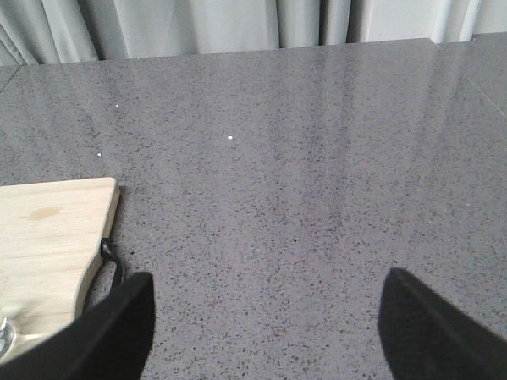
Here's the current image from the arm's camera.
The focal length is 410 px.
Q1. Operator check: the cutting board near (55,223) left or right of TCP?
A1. Left, as far as I can tell.

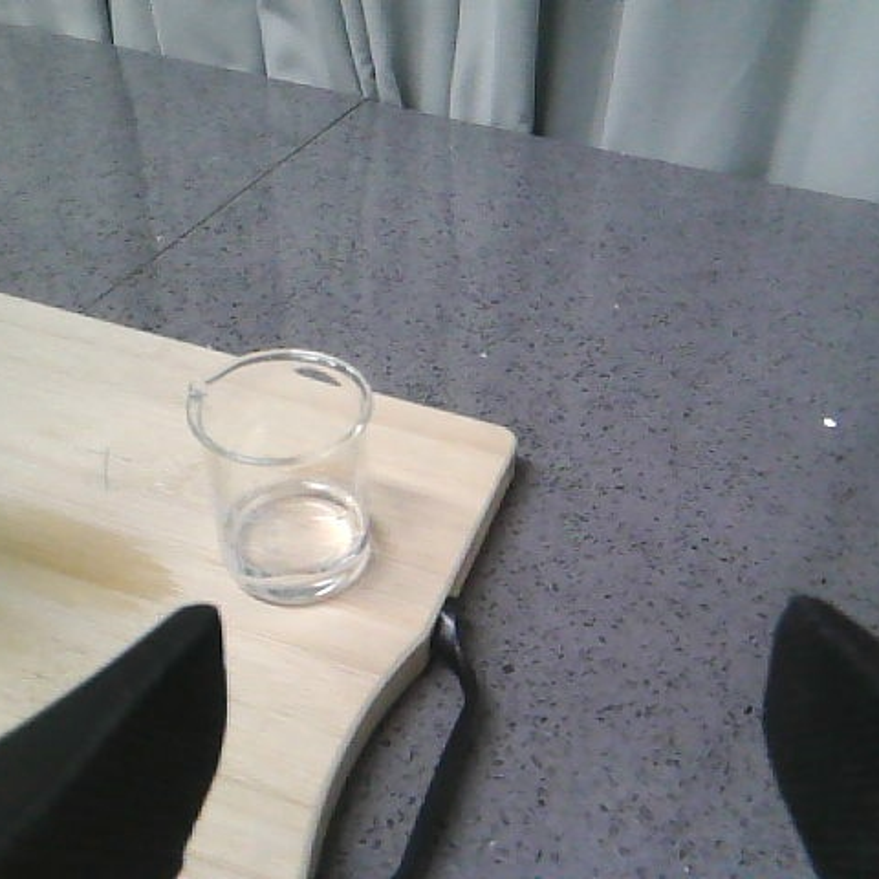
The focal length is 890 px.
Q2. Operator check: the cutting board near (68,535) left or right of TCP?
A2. Left, as far as I can tell.

